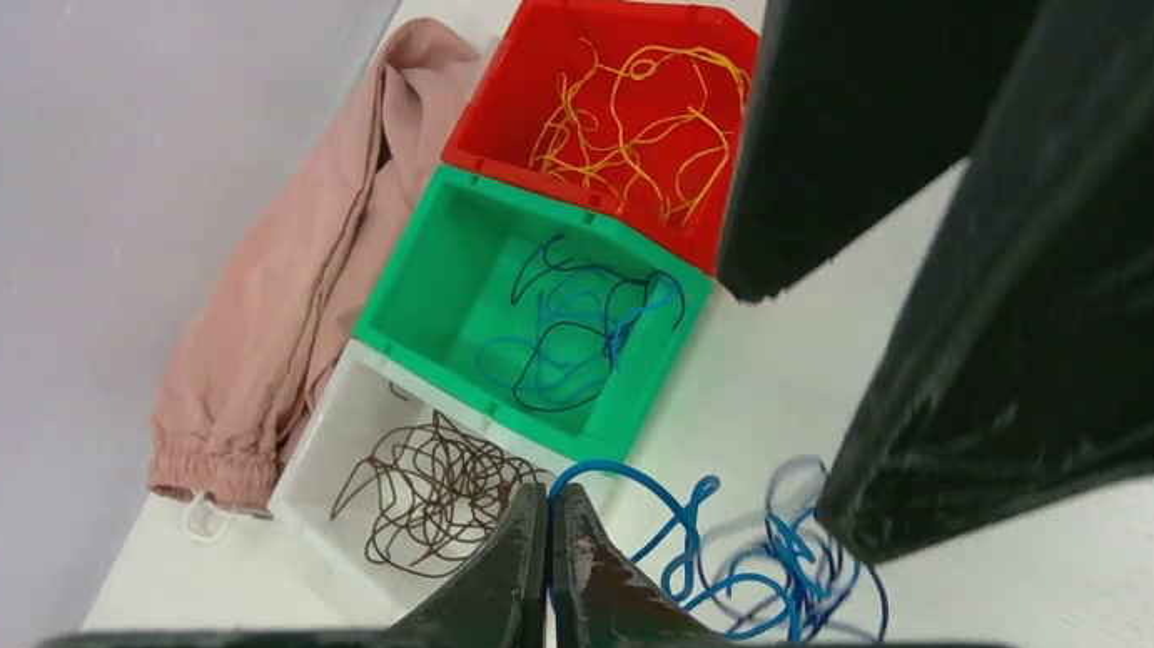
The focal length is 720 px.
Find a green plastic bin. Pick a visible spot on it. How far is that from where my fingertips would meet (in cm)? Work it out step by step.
Where the fingertips would meet: pixel (552, 493), depth ≈ 14.9 cm
Green plastic bin: pixel (440, 309), depth ≈ 48.0 cm
Forward = object depth - fingertip depth = 48.0 - 14.9 = 33.1 cm
Right of the fingertips ≈ -7.9 cm
Down from the fingertips ≈ -8.1 cm
Distance = √(forward² + right² + down²) = √(33.1² + (-7.9)² + (-8.1)²) = 35.0 cm
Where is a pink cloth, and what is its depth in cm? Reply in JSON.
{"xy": [268, 333], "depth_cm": 49.8}
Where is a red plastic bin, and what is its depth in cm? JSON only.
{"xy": [543, 59], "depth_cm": 45.4}
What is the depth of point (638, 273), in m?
0.41
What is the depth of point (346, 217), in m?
0.49
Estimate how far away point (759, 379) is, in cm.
39.4
